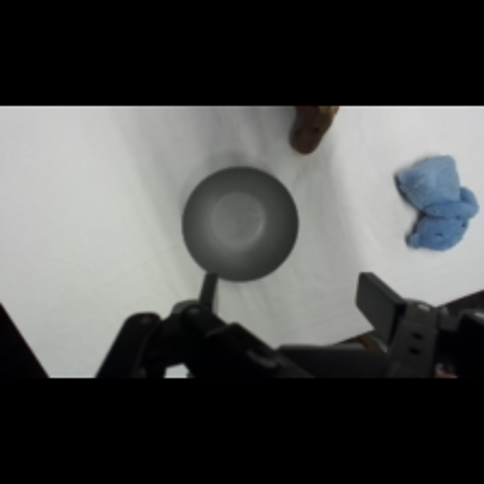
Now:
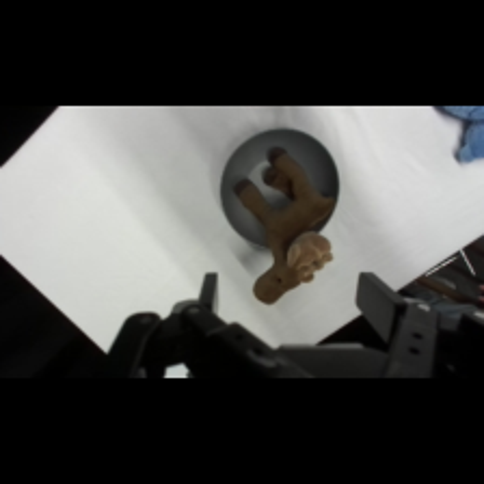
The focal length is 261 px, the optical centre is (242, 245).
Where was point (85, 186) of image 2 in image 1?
[49, 161]
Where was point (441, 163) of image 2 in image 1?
[393, 242]
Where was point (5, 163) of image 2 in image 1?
out of view
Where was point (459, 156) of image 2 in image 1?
[409, 241]
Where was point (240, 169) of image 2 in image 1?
[211, 193]
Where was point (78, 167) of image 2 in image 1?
[48, 140]
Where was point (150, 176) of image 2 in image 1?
[121, 171]
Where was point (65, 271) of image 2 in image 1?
[1, 240]
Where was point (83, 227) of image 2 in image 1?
[34, 201]
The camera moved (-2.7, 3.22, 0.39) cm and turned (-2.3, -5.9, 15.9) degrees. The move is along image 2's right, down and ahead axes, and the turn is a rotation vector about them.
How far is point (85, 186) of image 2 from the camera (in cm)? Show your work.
Match in image 1: (49, 161)
Lens distortion: small
Corrected for the turn = (49, 161) rotated by (2.3, 5.9, -15.9) degrees = (70, 205)
Disparity in y = 205 - 186 = 19 px
Pixels from centre = 205 - 245 = -40 px
Depth = (focal length * move down - pixels from centre * move ahead) / disparity = (261 * 3.22 - (-40) * 0.39) / 19 = (840.42 - (-15.6)) / 19 = 856.02 / 19 = 45.1 cm
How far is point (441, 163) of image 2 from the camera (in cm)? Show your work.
Match in image 1: (393, 242)
Lens distortion: small
Corrected for the turn = (393, 242) rotated by (2.3, 5.9, -15.9) degrees = (423, 183)
Disparity in y = 183 - 163 = 20 px
Pixels from centre = 183 - 245 = -62 px
Depth = (focal length * move down - pixels from centre * move ahead) / disparity = (261 * 3.22 - (-62) * 0.39) / 20 = (840.42 - (-24.18)) / 20 = 864.6 / 20 = 43.2 cm
